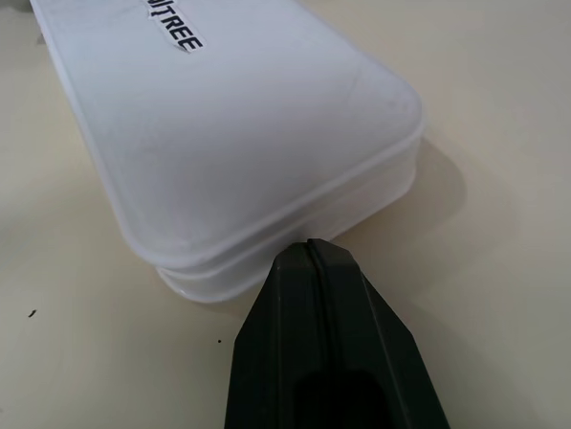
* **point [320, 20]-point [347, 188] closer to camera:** point [347, 188]
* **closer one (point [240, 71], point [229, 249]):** point [229, 249]
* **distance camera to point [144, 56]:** 4.6in
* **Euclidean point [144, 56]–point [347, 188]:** 3.0in
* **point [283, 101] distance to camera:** 3.9in
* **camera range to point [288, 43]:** 4.5in
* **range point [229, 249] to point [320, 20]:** 3.3in
